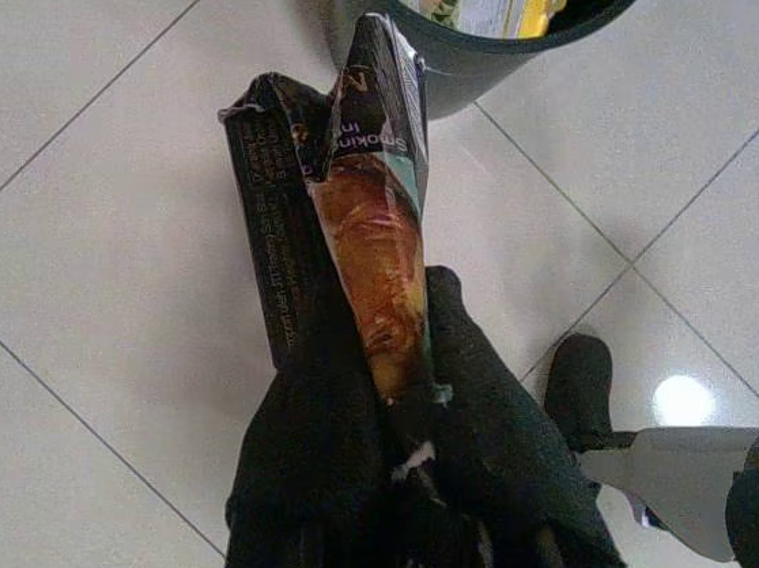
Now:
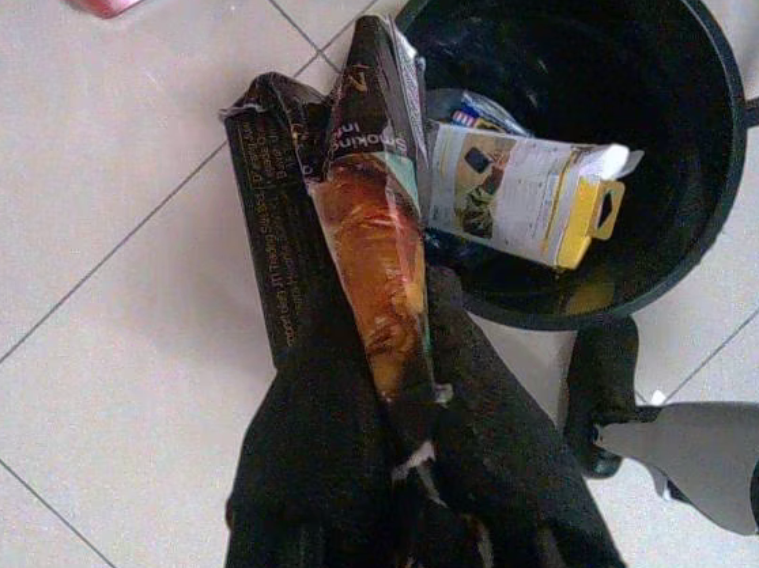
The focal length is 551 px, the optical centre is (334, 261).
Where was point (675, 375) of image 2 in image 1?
[650, 227]
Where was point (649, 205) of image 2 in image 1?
out of view
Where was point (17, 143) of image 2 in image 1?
out of view
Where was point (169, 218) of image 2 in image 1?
[145, 71]
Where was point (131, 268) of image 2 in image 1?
[107, 121]
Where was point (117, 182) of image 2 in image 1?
[94, 37]
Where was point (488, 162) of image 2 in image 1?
out of view
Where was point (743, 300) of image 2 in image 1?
[712, 153]
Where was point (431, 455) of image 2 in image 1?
on the gripper
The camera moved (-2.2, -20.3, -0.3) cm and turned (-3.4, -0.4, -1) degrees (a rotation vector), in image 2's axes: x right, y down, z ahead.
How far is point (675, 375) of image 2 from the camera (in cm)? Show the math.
Match in image 1: (650, 227)
Lens distortion: small
Without the rotation = (650, 227) rotated by (3.4, 0.4, 1) degrees = (658, 199)
Shift in y = 199 - 375 = -176 px
Pixels from centre = 199 - 261 = -62 px
Depth = (focal length × move down - pixels from centre × move ahead) / shift = (551 × (-20.3) - (-62) × (-0.3)) / (-176) = (-11185.3 - 18.6) / (-176) = -11203.9 / (-176) = 63.7 cm
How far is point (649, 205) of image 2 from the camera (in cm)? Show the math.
Match in image 1: out of view, so can't triangulate
Estimated depth ≈ 41.9 cm
